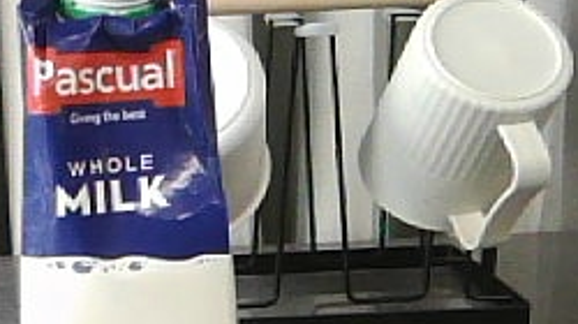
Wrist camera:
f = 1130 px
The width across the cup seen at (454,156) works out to 0.081 meters.
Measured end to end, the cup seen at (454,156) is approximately 0.119 meters.
